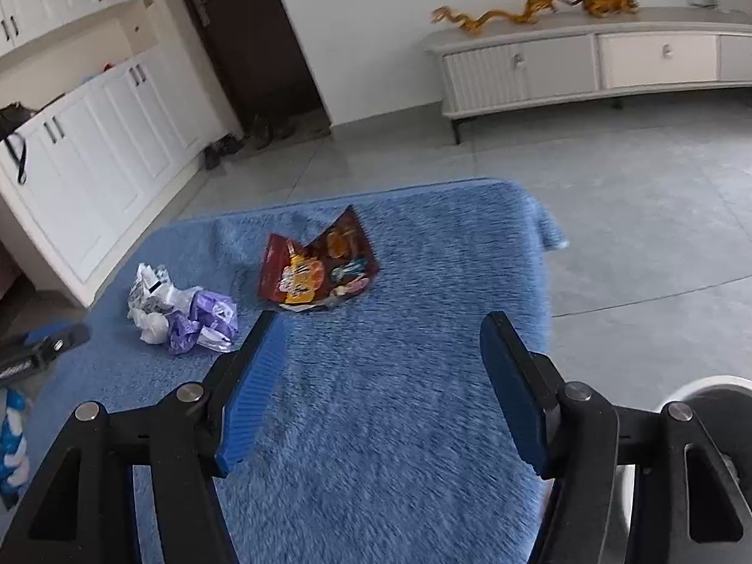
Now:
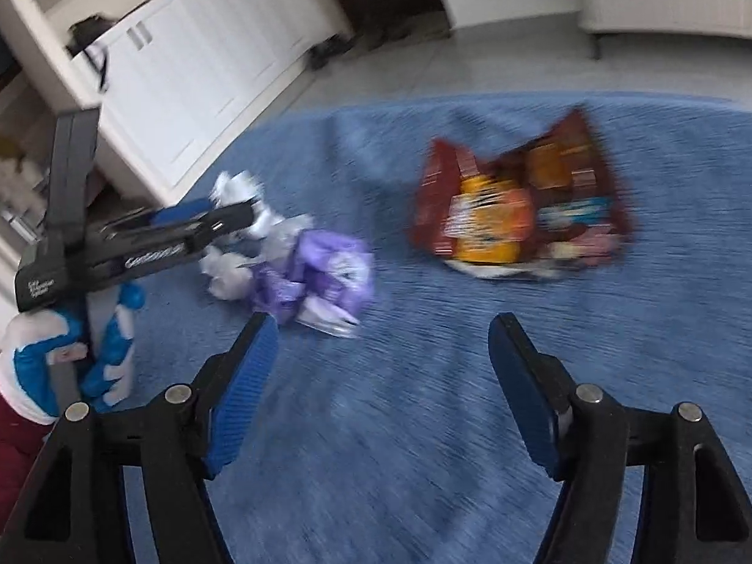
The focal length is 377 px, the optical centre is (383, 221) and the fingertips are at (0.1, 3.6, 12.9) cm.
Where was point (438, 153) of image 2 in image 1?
[272, 244]
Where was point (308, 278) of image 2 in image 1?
[201, 318]
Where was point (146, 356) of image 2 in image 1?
[95, 392]
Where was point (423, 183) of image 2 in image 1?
[265, 262]
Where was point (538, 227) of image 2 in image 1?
[330, 280]
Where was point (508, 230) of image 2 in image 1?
[310, 285]
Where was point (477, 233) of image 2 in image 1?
[295, 288]
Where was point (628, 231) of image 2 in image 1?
[379, 275]
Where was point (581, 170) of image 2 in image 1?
[351, 245]
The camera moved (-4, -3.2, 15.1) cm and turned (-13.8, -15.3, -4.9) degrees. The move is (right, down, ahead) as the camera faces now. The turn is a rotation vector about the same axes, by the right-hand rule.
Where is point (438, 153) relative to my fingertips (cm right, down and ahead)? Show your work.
Match in image 1: (272, 244)
Lens distortion: too large to triangulate
Estimated depth ≈ 22.3 cm
Right of the camera = (x - centre x) × depth / focal length = (438 - 383) × 22.3 / 377 = 3.3 cm
Down from the camera = (y - centre y) × depth / focal length = (153 - 221) × 22.3 / 377 = -4.0 cm
From the fingertips = (right, down, depth) - fingertips = (3.3, -4.0, 22.3) - (0.1, 3.6, 12.9) = (3.2, -7.6, 9.4) cm
If I closed now, would that point be between the fingertips? no
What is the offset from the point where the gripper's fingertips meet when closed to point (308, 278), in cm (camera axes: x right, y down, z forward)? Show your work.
Match in image 1: (201, 318)
Lens distortion: too large to triangulate
Estimated depth ≈ 20.1 cm
Right of the camera = (x - centre x) × depth / focal length = (308 - 383) × 20.1 / 377 = -4.0 cm
Down from the camera = (y - centre y) × depth / focal length = (278 - 221) × 20.1 / 377 = 3.0 cm
From the fingertips = (right, down, depth) - fingertips = (-4.0, 3.0, 20.1) - (0.1, 3.6, 12.9) = (-4.1, -0.6, 7.2) cm
If I closed now, would that point be between the fingertips? no
